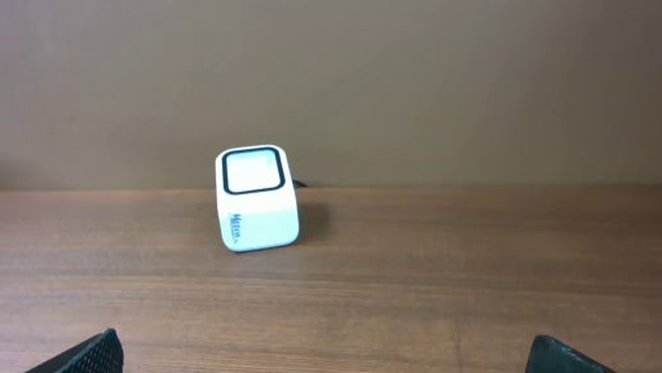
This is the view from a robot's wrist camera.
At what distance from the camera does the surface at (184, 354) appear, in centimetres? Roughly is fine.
34 cm

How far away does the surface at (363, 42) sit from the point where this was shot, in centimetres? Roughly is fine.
55 cm

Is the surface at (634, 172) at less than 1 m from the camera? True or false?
true

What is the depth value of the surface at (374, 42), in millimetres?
546 mm

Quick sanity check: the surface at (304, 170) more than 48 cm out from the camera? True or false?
true

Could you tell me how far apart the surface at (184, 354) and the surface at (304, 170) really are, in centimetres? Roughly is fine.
35 cm

